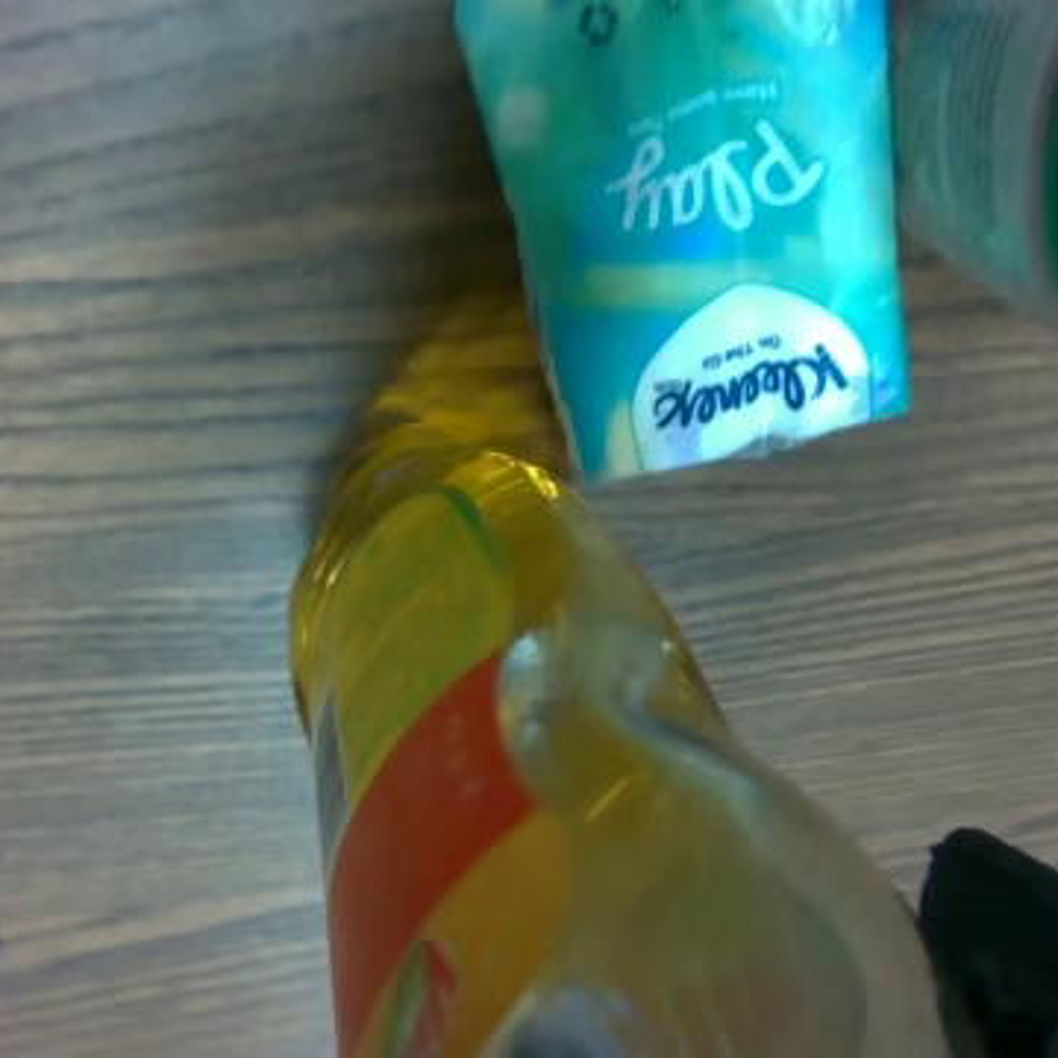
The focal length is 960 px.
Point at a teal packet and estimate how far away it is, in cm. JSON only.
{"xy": [683, 113], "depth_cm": 12.0}
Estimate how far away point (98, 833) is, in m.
0.228
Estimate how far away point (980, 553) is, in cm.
18.9
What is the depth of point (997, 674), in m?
0.206
